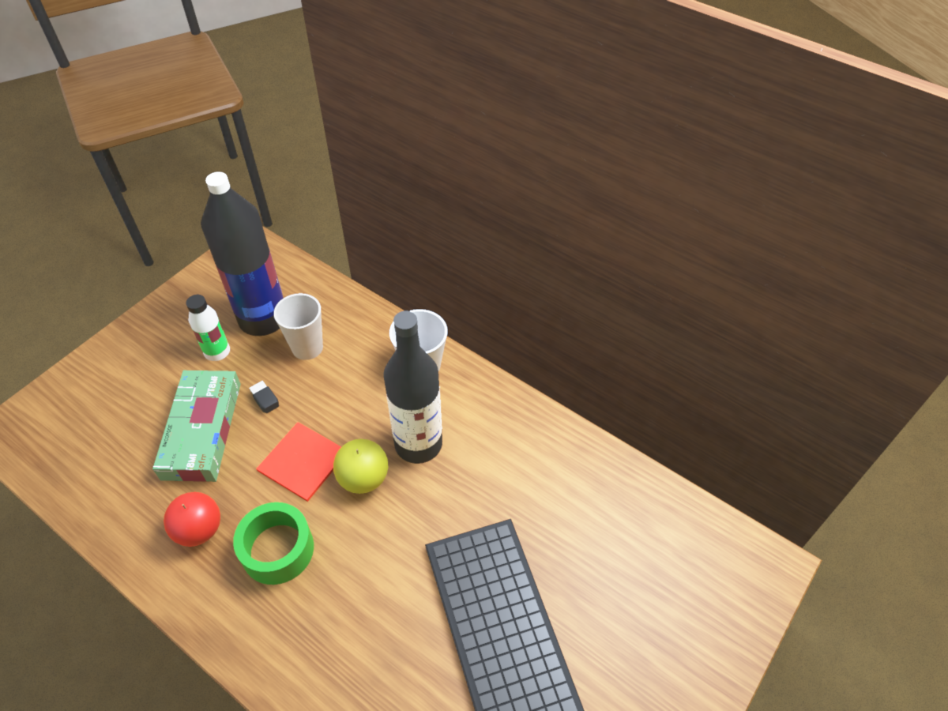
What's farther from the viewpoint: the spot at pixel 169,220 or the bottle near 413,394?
the spot at pixel 169,220
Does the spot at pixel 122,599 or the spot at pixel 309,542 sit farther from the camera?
the spot at pixel 122,599
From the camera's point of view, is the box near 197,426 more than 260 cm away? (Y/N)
N
